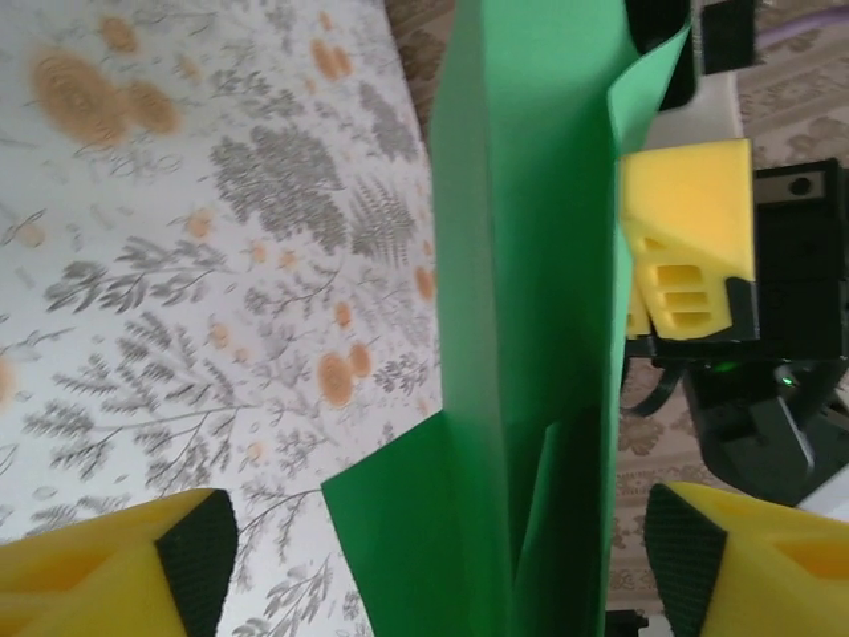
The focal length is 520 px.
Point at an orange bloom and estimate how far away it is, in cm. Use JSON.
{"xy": [334, 370], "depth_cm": 37.8}
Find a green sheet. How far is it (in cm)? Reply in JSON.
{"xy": [544, 275], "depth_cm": 9.5}
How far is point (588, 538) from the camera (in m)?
0.09
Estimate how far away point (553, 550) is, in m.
0.09
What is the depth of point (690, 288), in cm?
12.8
